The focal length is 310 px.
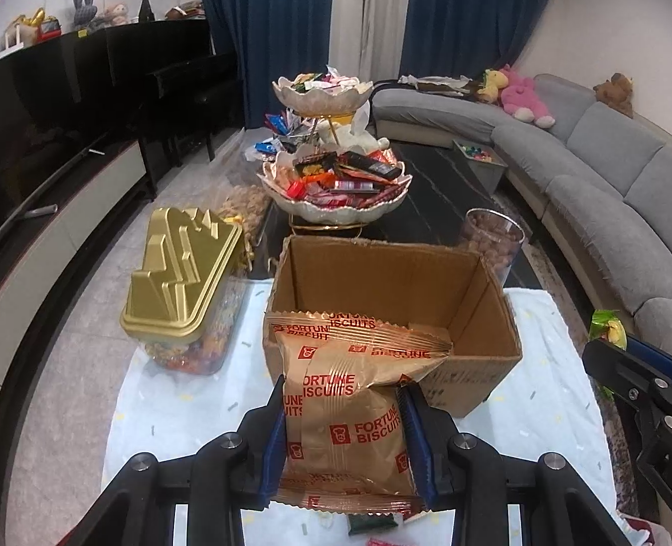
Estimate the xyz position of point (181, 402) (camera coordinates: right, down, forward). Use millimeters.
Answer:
(-204, 162, 339)

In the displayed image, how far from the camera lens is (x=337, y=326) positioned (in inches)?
4.22

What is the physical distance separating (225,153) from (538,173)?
51.89 inches

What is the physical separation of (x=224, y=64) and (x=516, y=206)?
7.335 ft

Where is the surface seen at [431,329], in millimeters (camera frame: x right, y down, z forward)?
(137, 80, 423)

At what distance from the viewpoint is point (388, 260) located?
0.352 meters

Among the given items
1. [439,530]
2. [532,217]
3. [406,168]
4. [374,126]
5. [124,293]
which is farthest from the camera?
[374,126]

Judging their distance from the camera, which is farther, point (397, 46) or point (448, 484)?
point (397, 46)

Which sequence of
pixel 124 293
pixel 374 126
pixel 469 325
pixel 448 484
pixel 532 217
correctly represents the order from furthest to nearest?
pixel 374 126 → pixel 532 217 → pixel 124 293 → pixel 469 325 → pixel 448 484

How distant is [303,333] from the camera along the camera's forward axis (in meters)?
0.111

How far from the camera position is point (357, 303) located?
1.329 feet

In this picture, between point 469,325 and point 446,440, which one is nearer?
point 446,440

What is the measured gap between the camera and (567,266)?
115.8cm

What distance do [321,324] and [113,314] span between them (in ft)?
3.911

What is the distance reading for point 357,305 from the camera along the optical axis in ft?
1.341

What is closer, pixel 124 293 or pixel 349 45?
pixel 124 293

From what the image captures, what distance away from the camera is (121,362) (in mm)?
806

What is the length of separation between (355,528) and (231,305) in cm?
32.5

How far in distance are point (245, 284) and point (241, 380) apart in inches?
6.88

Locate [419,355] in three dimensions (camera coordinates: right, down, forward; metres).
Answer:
(0.027, 0.026, 0.095)

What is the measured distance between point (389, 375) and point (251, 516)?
0.296 m

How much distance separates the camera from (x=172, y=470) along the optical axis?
0.063m

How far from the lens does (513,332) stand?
256 mm
